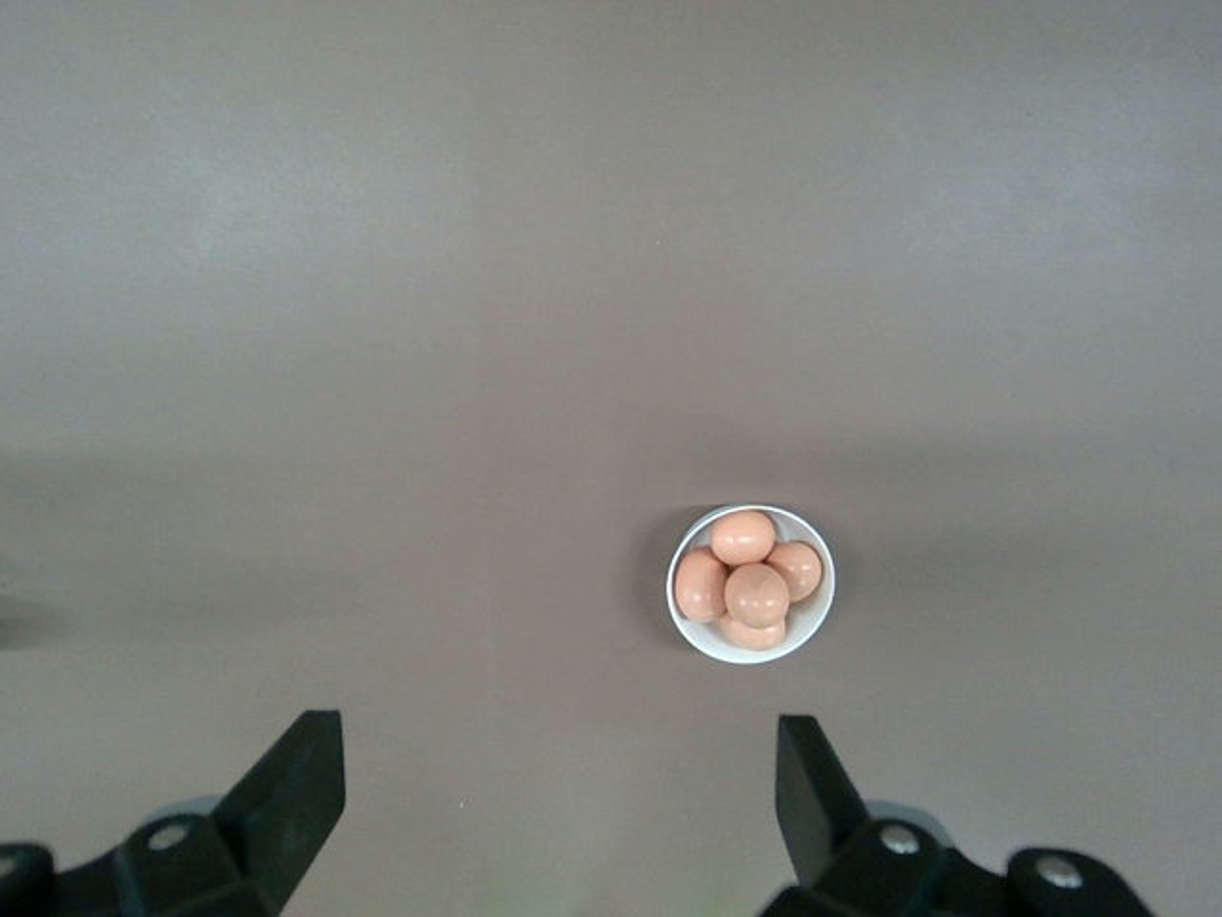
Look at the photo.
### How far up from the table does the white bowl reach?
43 mm

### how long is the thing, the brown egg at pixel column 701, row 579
52 mm

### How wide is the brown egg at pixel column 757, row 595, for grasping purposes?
41 mm

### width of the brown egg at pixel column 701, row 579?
36 mm

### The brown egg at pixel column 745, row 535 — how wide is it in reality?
43 mm

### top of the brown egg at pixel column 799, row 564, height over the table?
44 mm

